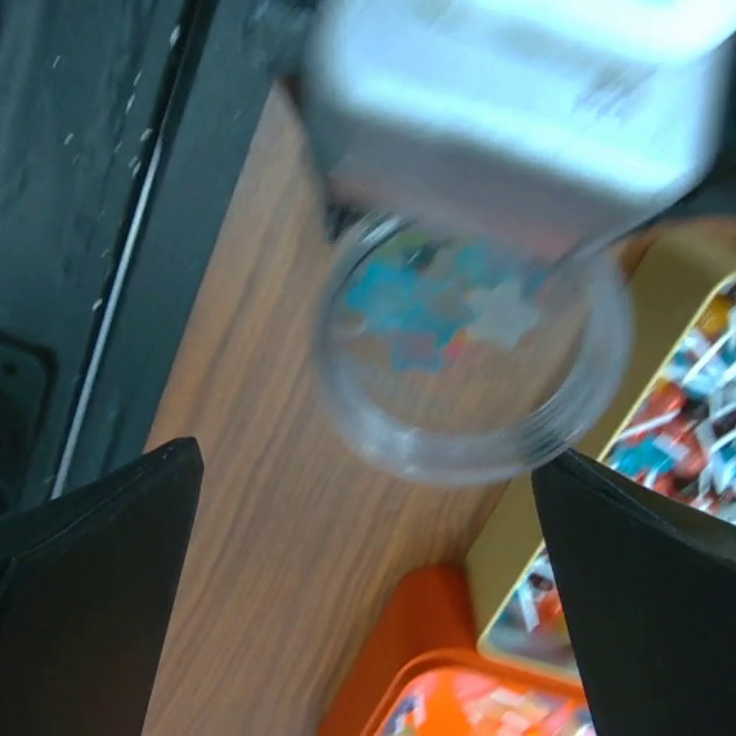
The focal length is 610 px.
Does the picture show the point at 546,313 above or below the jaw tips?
above
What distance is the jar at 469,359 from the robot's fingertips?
around 11.6 centimeters
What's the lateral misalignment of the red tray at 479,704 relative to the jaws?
6.6 centimeters to the right
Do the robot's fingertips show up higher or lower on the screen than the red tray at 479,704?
higher
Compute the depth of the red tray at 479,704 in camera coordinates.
around 34.8 centimeters
